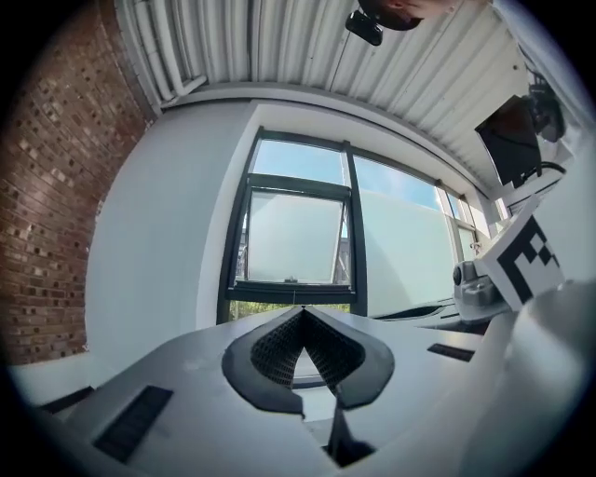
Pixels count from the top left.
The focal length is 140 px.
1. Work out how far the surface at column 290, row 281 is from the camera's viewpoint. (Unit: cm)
It's 123.3 cm away.
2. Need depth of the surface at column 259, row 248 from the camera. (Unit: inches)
Depth: 46.4 in.
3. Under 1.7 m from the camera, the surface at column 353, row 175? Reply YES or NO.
YES
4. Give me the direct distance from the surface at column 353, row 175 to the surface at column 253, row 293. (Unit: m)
Close to 1.258 m.
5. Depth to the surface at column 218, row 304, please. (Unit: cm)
The depth is 73.8 cm.
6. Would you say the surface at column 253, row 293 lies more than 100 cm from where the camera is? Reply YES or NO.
NO
